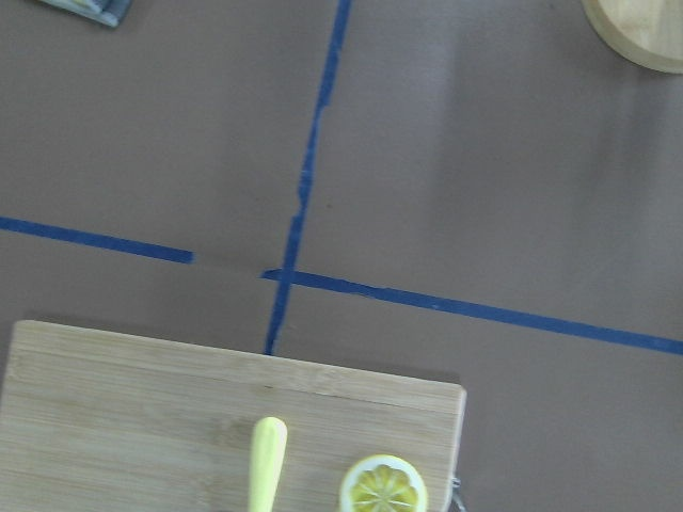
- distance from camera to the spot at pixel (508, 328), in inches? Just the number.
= 14.5
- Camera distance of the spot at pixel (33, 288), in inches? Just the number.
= 14.9
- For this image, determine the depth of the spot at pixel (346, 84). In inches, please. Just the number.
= 14.8
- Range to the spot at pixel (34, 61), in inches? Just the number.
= 15.1
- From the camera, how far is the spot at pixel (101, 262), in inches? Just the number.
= 14.8
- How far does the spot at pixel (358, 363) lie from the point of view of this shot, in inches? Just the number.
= 14.5
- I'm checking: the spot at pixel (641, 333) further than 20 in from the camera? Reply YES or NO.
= NO
